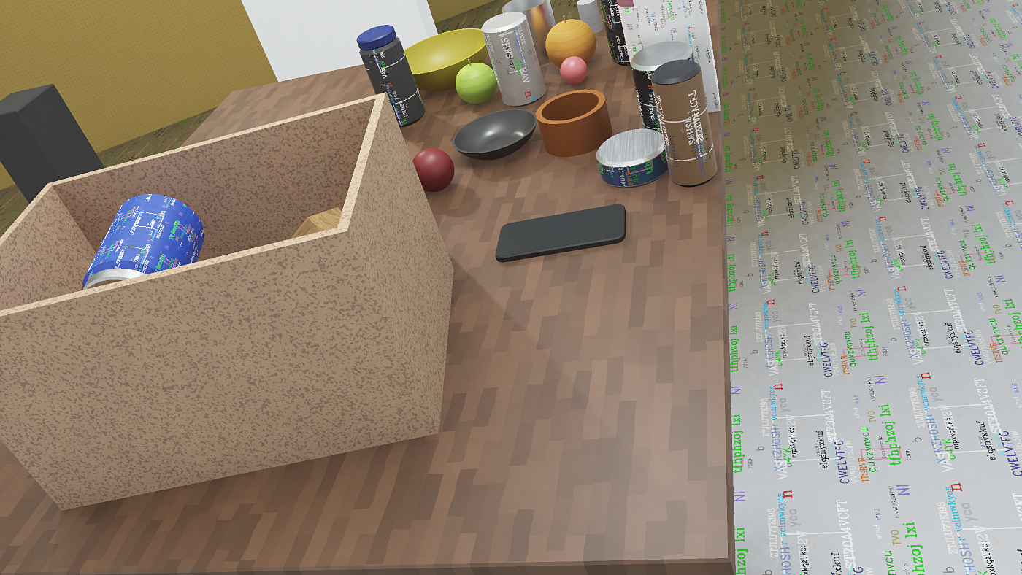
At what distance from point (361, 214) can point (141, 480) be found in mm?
346

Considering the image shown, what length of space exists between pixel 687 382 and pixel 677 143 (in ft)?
1.054

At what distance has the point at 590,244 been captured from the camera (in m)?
0.957

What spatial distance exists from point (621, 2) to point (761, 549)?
37.27 inches

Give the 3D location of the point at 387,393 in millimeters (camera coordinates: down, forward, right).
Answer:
(91, 764, -106)

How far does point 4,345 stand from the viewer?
0.732 metres

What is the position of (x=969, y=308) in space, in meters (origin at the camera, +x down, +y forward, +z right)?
(0.043, 1.857, 0.957)

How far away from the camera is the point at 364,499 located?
0.751 m

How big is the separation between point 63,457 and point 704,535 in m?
0.574

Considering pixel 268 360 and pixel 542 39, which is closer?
pixel 268 360

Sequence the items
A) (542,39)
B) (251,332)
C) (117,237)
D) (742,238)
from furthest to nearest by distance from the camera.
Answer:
(742,238) > (542,39) > (117,237) > (251,332)

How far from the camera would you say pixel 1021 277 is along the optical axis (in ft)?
6.189

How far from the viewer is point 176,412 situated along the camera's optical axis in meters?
0.776

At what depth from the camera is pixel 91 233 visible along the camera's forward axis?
96.4cm

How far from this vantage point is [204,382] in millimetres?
756

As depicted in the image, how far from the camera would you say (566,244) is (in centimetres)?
96.3

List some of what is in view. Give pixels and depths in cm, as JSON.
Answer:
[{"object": "cylinder", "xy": [590, 14], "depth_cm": 144.2}]

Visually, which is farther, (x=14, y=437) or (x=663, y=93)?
(x=663, y=93)
